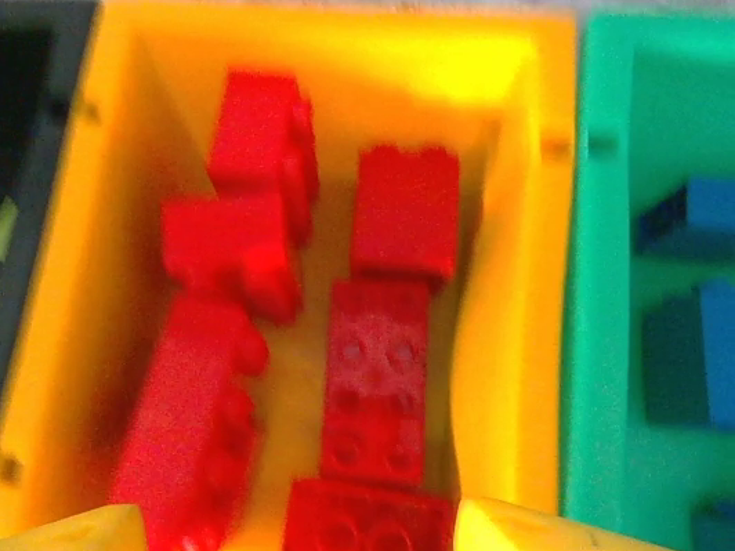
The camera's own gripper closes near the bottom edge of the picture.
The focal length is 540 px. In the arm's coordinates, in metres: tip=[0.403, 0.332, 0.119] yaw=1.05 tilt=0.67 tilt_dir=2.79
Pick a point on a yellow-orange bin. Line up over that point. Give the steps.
Yellow-orange bin: at (475, 82)
Where the gripper would land: (330, 491)
Gap right in the image ≈ 0.045 m
Gap up in the image ≈ 0.105 m
Image right, in the arm's axes = (cos(yaw), sin(yaw)) = (cos(1.05), sin(1.05)) = (0.498, 0.867)
Image up, in the arm's axes = (-sin(yaw), cos(yaw)) = (-0.867, 0.498)
Move = gap right × image right + gap up × image up = 0.045 × (0.498, 0.867) + 0.105 × (-0.867, 0.498) = (-0.069, 0.091) m
New position = tip + move = (0.403, 0.332) + (-0.069, 0.091) = (0.334, 0.423) m
Distance to move = √((-0.069)² + 0.091²) = 0.114 m
Lined up before moving (within 0.02 m)? 0.114 ≥ 0.02, so no
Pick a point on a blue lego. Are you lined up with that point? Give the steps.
Blue lego: at (690, 225)
Where the gripper would land: (330, 491)
Gap right in the image ≈ 0.110 m
Gap up in the image ≈ 0.076 m
Image right, in the arm's axes = (cos(yaw), sin(yaw)) = (cos(1.05), sin(1.05)) = (0.498, 0.867)
Image up, in the arm's axes = (-sin(yaw), cos(yaw)) = (-0.867, 0.498)
Move = gap right × image right + gap up × image up = 0.110 × (0.498, 0.867) + 0.076 × (-0.867, 0.498) = (-0.011, 0.133) m
New position = tip + move = (0.403, 0.332) + (-0.011, 0.133) = (0.392, 0.465) m
Distance to move = √((-0.011)² + 0.133²) = 0.133 m
Lined up (within 0.02 m)? 0.133 ≥ 0.02, so no
